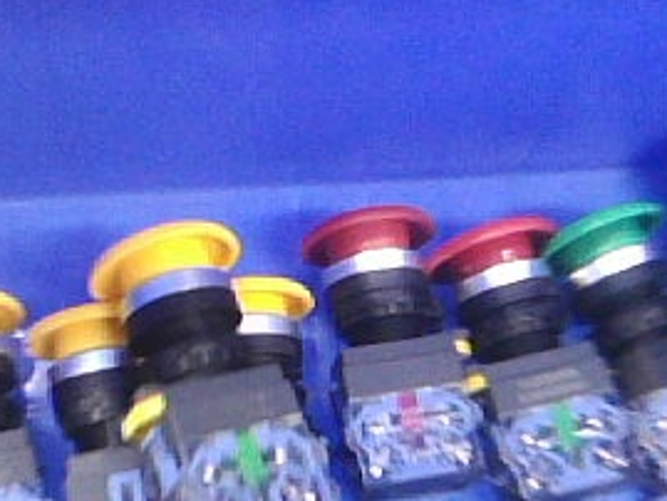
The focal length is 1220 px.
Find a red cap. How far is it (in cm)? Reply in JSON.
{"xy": [365, 229], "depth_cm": 32.6}
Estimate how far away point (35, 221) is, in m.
0.354
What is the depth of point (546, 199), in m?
0.369
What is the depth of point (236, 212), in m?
0.360
